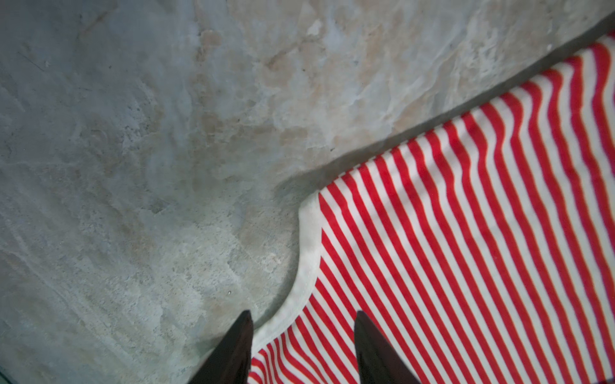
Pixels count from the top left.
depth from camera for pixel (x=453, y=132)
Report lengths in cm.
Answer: 11.7 centimetres.
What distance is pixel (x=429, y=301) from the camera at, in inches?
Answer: 5.8 inches.
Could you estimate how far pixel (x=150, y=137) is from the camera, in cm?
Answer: 13.4 centimetres.
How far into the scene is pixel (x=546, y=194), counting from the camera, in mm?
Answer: 122 millimetres.
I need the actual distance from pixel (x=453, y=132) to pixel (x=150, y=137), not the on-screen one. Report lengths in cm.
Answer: 17.7 centimetres.
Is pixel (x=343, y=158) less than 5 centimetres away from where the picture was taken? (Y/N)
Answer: N.
